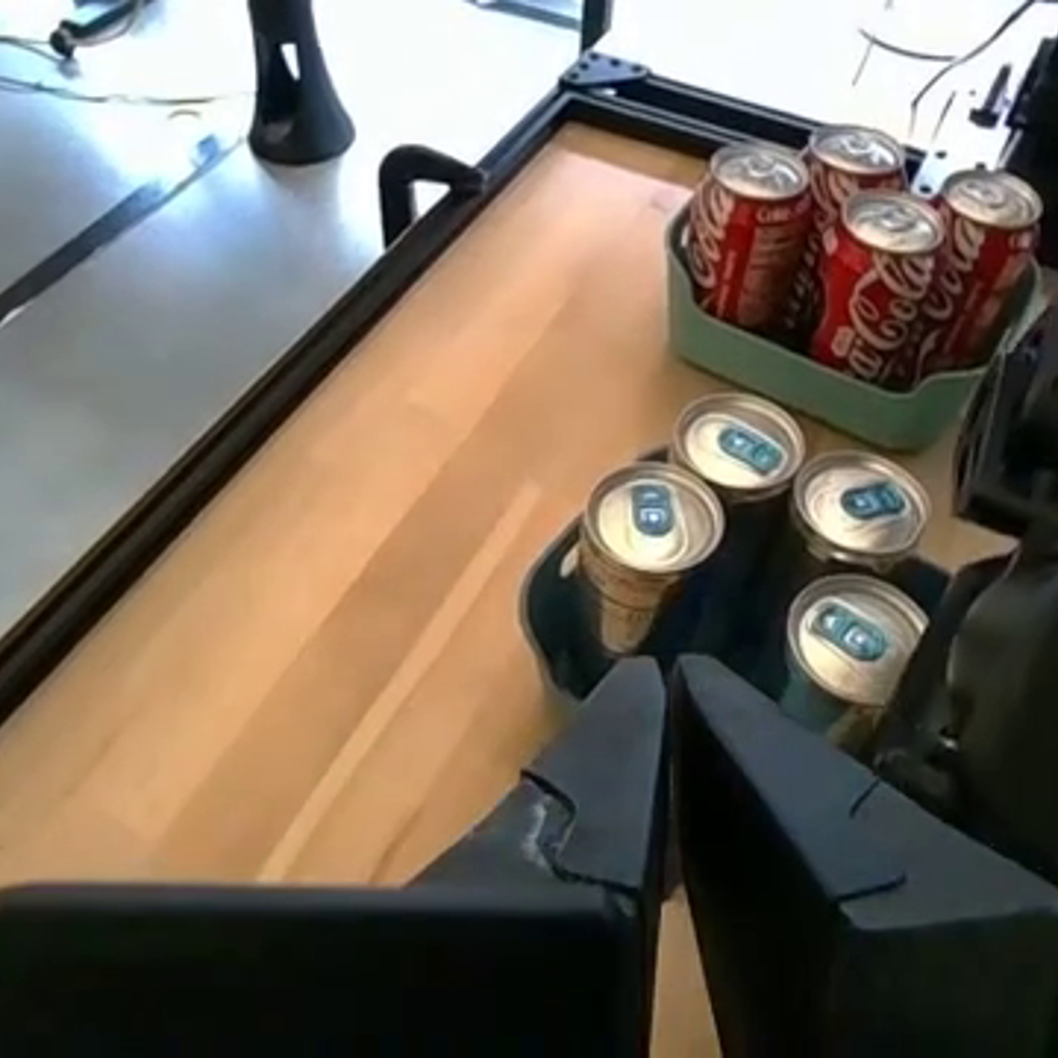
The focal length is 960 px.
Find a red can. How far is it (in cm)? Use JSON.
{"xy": [750, 218], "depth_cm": 52.4}
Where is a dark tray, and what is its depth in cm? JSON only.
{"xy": [553, 618], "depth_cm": 41.3}
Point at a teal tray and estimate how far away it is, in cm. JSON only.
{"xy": [891, 421], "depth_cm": 55.2}
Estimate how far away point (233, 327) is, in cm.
190.2
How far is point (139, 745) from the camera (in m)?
0.440
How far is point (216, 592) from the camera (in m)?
0.492
